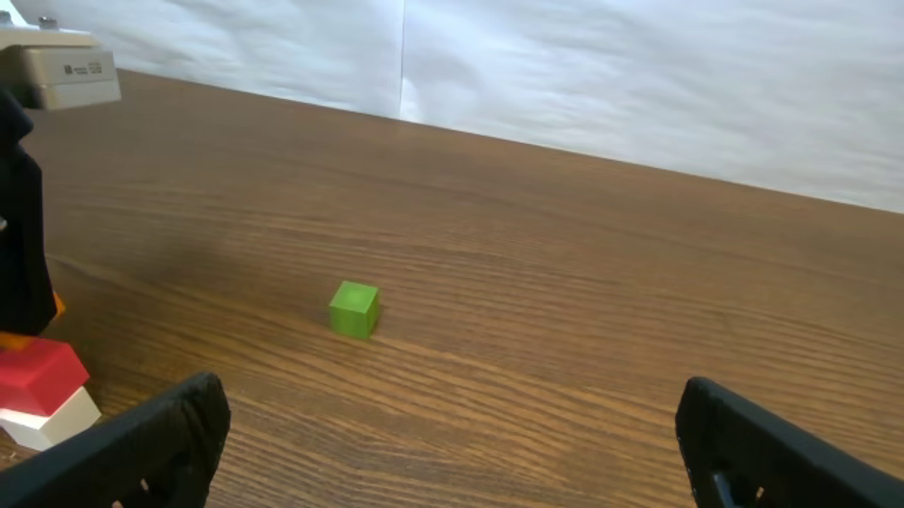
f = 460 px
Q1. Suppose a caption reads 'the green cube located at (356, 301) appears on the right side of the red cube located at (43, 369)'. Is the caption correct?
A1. yes

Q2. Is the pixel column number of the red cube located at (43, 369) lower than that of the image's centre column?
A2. yes

